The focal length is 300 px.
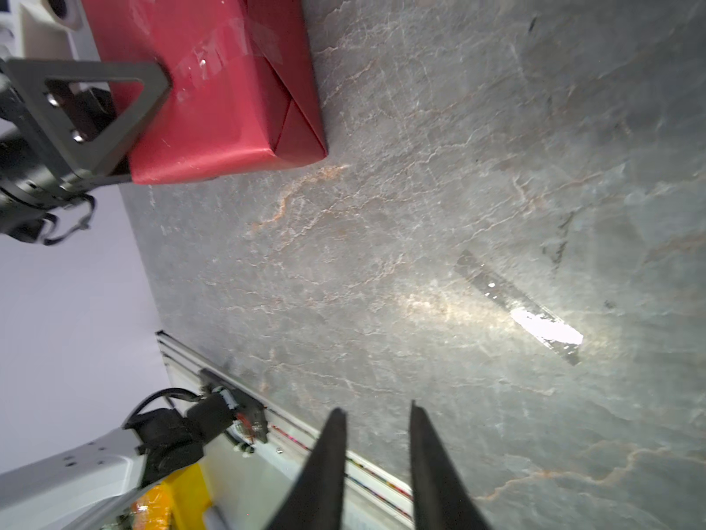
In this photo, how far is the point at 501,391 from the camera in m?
0.212

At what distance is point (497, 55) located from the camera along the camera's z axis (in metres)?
0.154

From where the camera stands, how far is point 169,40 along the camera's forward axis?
0.204m

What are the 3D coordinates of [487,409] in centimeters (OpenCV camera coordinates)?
(10.4, 10.4, 22.4)

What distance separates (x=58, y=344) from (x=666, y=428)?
0.863 m

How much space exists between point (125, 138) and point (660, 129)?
303 millimetres

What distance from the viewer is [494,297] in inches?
7.66

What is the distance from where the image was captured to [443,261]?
21.1 cm

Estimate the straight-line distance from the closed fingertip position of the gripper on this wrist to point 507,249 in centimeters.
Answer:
13.7

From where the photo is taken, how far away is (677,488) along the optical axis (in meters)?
0.158

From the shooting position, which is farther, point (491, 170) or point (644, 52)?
point (491, 170)

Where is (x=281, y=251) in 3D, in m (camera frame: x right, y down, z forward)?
(-0.076, -0.015, 0.334)

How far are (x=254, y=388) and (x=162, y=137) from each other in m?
0.376

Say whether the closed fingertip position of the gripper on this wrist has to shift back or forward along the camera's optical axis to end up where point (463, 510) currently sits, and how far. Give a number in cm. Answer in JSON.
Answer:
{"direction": "back", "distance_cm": 3.9}

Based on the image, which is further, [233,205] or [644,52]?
[233,205]

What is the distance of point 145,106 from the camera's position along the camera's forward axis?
0.205 m

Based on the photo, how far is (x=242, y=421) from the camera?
0.524 metres

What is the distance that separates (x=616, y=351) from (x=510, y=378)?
6.6 cm

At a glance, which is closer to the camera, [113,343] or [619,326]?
[619,326]

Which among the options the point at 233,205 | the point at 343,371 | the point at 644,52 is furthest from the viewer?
the point at 233,205

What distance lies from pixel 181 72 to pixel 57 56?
0.123m

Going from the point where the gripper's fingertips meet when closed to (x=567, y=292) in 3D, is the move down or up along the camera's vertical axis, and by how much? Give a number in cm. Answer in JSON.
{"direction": "up", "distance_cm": 3.2}

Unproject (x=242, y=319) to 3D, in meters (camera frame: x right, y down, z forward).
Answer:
(-0.154, 0.073, 0.443)

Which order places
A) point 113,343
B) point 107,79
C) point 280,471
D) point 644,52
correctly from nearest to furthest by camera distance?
point 280,471, point 644,52, point 107,79, point 113,343

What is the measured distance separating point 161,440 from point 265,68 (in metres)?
0.451

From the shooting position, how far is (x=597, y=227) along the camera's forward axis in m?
0.147

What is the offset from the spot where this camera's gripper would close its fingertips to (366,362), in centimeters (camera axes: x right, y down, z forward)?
(0.8, 4.3, 20.3)
